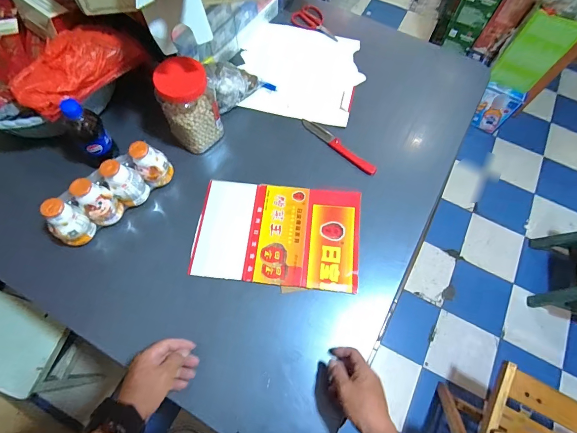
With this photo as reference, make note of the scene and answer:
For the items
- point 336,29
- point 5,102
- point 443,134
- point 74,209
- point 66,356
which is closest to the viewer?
point 74,209

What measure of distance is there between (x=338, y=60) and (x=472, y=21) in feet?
3.684

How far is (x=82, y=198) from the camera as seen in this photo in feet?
1.842

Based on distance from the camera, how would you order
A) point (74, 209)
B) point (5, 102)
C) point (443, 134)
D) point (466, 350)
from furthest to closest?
1. point (443, 134)
2. point (466, 350)
3. point (5, 102)
4. point (74, 209)

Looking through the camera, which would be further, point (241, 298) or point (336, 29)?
point (336, 29)

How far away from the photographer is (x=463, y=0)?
4.892 feet

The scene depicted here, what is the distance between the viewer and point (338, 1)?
2.142m

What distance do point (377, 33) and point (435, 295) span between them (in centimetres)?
162.9

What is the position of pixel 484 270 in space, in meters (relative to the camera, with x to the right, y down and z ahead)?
(0.851, 0.235, 1.416)

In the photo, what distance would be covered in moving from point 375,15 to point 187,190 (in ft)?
6.622

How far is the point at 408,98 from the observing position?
6.468 ft

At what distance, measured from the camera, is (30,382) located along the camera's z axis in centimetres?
83.4

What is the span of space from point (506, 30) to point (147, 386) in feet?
6.077

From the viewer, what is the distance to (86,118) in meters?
0.595

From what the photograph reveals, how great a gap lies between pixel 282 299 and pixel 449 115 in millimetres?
1666

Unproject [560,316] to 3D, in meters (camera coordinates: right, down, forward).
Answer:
(1.108, 0.405, 1.327)

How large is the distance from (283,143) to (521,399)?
0.978 metres

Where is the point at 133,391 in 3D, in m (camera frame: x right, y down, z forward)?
(-0.194, 0.219, 0.407)

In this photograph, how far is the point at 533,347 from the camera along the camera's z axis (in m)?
1.320

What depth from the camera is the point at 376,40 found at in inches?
80.87

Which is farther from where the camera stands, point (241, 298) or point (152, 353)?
point (241, 298)

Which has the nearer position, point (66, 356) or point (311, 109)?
point (311, 109)

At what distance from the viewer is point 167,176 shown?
65.3 centimetres
